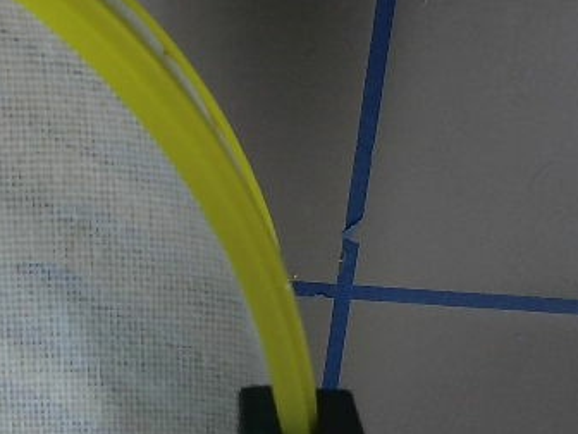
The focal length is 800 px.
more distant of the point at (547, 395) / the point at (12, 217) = the point at (547, 395)
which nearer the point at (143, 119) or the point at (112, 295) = the point at (143, 119)
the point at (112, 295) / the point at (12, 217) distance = 1.0 in
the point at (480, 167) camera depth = 18.2 in
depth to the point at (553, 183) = 18.4 in
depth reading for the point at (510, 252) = 19.1 in
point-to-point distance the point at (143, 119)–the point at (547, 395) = 18.4 in
